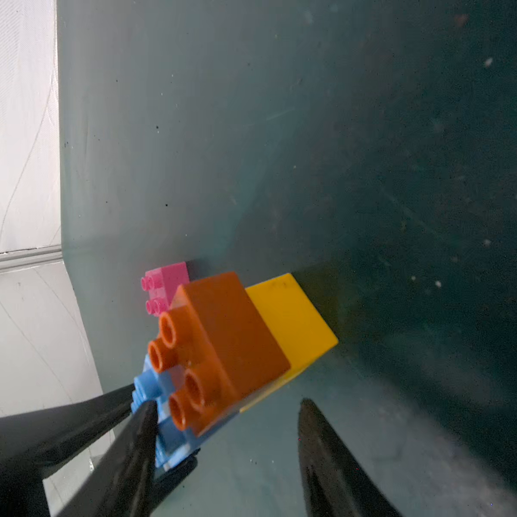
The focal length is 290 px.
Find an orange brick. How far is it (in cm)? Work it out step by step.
Location: (215, 336)
Endpoints: (174, 297), (238, 402)
Size in pixels = √((238 - 174)² + (402 - 297)²) = 123 px
Physical size ≈ 3.4 cm
Distance = focal length × physical size / size in pixels = 290 × 3.4 / 123 = 8.0 cm
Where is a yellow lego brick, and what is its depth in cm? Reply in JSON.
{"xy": [304, 336], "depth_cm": 10.5}
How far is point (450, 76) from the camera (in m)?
0.072
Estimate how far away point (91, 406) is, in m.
0.124
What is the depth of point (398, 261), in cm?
8.9
